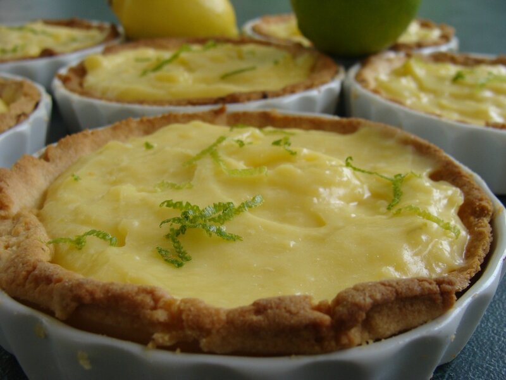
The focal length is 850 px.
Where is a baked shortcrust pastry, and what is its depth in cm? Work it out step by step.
Position in the image: (197, 71)
Edges: (59, 76), (338, 69)
Apparent span = sqrt((338 - 59)^2 + (76 - 69)^2) = 279 px
Physical span ≈ 11.4 cm
Depth = focal length * physical span / apparent span = 850 * 11.4 / 279 = 34.7 cm
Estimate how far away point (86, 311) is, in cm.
20.8
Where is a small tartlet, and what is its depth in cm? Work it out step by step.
Position in the image: (116, 111)
Edges: (55, 95), (341, 80)
Apparent span = sqrt((341 - 55)^2 + (95 - 80)^2) = 286 px
Physical span ≈ 10.9 cm
Depth = focal length * physical span / apparent span = 850 * 10.9 / 286 = 32.4 cm
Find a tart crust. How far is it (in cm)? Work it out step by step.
Position in the image: (312, 81)
Edges: (57, 75), (340, 69)
Apparent span = sqrt((340 - 57)^2 + (75 - 69)^2) = 283 px
Physical span ≈ 11.4 cm
Depth = focal length * physical span / apparent span = 850 * 11.4 / 283 = 34.2 cm
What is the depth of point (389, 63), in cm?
35.7
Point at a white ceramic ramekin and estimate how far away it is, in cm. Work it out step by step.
Position in the image: (121, 111)
Edges: (60, 111), (338, 95)
Apparent span = sqrt((338 - 60)^2 + (111 - 95)^2) = 278 px
Physical span ≈ 10.6 cm
Depth = focal length * physical span / apparent span = 850 * 10.6 / 278 = 32.4 cm
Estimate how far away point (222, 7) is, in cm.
41.1
